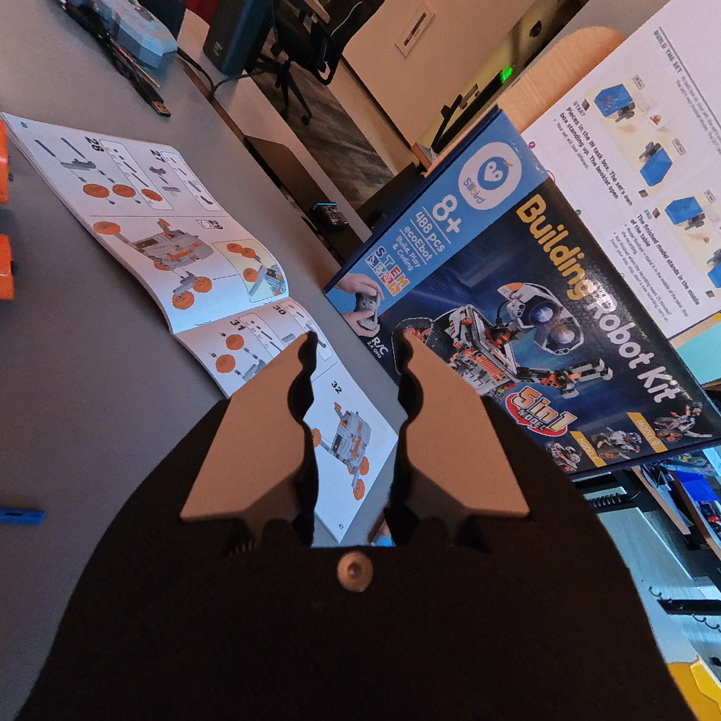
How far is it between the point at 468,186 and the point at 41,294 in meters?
0.297

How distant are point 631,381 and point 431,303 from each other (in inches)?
7.08

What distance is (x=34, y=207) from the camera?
187 millimetres

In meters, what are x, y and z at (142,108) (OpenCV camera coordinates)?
(-0.215, -0.248, 0.298)

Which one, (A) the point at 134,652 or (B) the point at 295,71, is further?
(B) the point at 295,71

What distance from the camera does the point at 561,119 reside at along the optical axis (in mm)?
307

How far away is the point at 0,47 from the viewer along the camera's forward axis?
0.740 ft

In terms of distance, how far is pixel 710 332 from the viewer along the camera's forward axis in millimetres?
3174

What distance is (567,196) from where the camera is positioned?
32.4cm

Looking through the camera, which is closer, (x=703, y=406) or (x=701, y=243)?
(x=703, y=406)

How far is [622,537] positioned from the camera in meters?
3.077

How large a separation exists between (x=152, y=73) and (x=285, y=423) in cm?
47.3

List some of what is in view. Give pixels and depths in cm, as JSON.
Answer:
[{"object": "booklet", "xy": [163, 242], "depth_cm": 22.8}]

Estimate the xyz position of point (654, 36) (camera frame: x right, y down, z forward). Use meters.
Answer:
(0.272, -0.299, 0.280)

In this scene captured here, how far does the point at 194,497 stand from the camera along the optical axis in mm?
65

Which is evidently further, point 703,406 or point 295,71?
point 295,71

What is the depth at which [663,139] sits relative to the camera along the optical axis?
0.298 metres

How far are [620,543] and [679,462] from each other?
5.999ft
